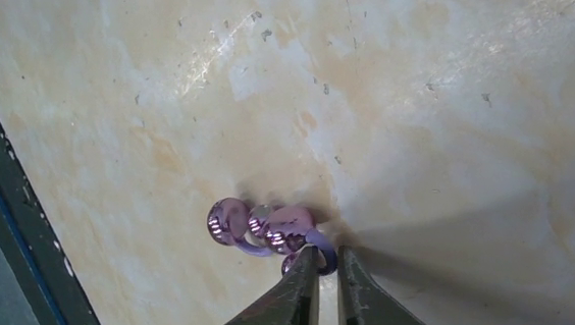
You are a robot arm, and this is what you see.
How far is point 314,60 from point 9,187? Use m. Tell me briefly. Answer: The real-world distance between point 314,60 and point 9,187 is approximately 0.325 m.
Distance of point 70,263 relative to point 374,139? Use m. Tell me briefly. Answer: As the crow flies, point 374,139 to point 70,263 is 0.284 m.
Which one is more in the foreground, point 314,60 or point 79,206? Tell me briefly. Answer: Of the two, point 314,60 and point 79,206, the one nearest the camera is point 314,60.
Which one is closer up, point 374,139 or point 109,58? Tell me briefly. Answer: Checking point 374,139 against point 109,58, the one with less depth is point 374,139.
